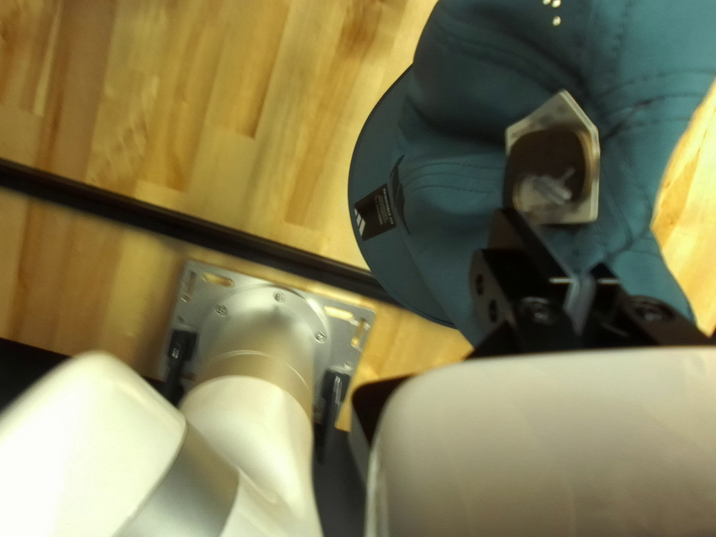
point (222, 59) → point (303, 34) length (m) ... 0.072
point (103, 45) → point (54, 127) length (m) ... 0.084
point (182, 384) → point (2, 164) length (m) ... 0.257
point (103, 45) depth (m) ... 0.424
